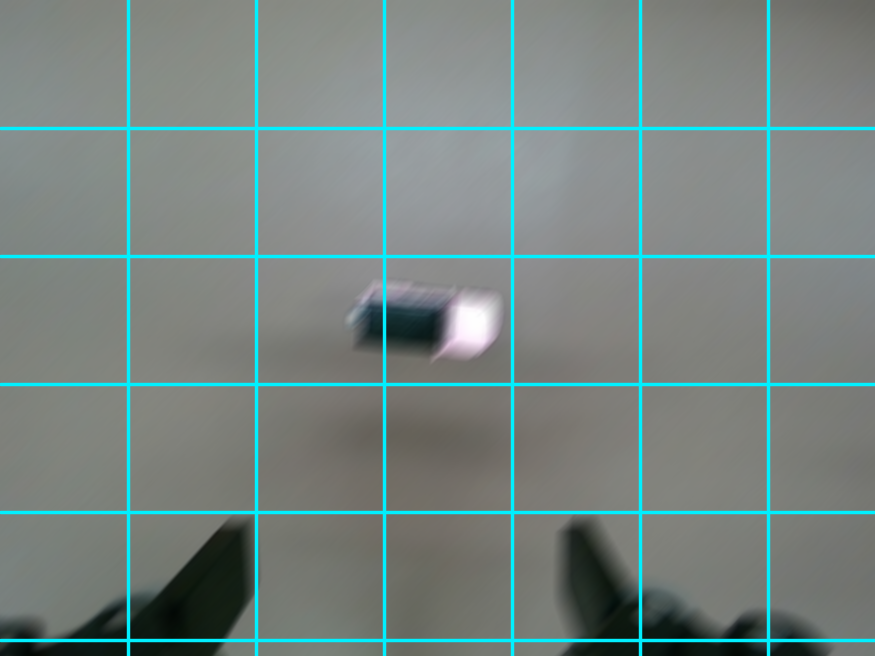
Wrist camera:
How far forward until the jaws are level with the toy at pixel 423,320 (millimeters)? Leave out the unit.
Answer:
317
